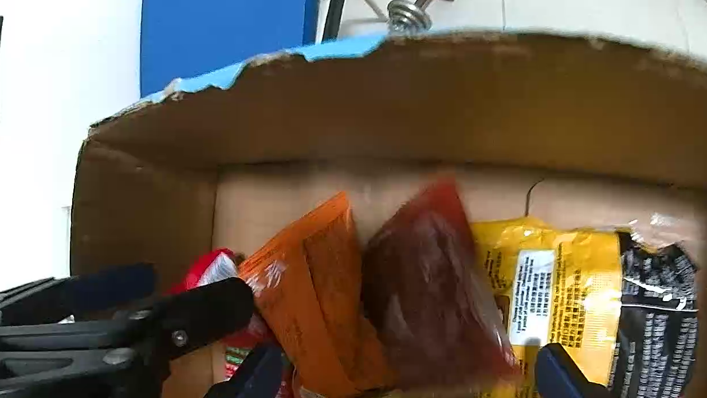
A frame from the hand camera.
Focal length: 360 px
What depth does the camera see the yellow-edged bag at?
[A] 8.8 centimetres
[B] 27.5 centimetres
[C] 12.8 centimetres
[D] 18.8 centimetres
C
Along its longest axis, how long is the dark red packet?
[A] 8.2 centimetres
[B] 12.3 centimetres
[C] 18.4 centimetres
A
Check which of the box and the dark red packet is farther from the camera.
[A] the dark red packet
[B] the box
A
